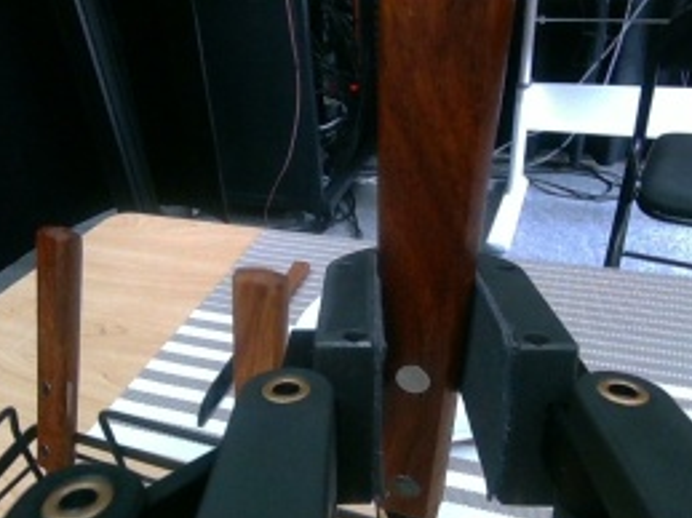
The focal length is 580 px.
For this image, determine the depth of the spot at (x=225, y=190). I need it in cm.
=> ~181.4 centimeters.
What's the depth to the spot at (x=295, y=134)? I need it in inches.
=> ~65.4 inches.
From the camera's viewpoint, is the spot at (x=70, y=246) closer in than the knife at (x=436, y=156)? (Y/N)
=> N.
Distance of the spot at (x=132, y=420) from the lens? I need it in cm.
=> ~39.9 centimeters.
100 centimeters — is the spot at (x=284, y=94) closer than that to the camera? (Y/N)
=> N.
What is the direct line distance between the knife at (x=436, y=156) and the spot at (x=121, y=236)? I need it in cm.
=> ~63.1 centimeters.
